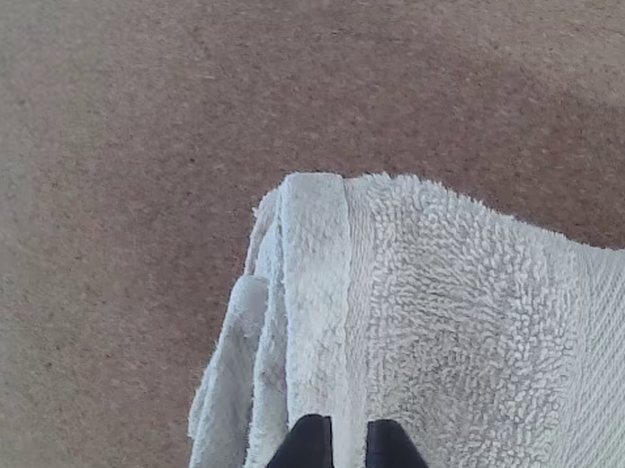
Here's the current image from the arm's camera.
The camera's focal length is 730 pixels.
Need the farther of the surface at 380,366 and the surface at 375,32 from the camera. The surface at 375,32 is deeper.
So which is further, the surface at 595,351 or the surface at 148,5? The surface at 148,5 lies farther out.
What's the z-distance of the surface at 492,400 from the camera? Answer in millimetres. The depth is 158 mm.
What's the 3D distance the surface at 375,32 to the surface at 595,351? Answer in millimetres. Just about 114 mm.
